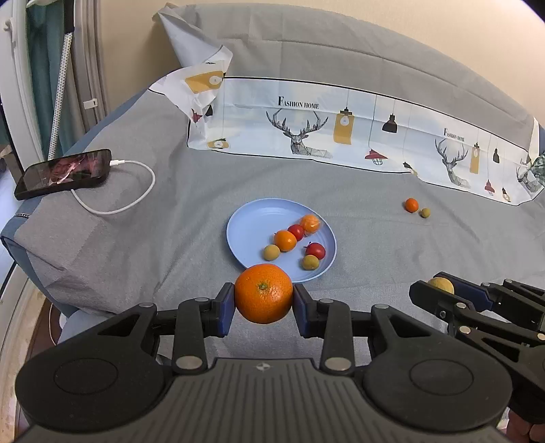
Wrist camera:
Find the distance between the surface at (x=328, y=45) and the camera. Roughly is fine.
Somewhere near 0.59m.
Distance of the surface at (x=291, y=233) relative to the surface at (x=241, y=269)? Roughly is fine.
0.11m or so.
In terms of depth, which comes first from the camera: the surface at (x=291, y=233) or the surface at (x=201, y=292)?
I'd say the surface at (x=201, y=292).
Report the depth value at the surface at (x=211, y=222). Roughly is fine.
Its depth is about 0.46m.
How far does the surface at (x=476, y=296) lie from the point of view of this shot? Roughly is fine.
The camera is 0.13m from the surface at (x=476, y=296).
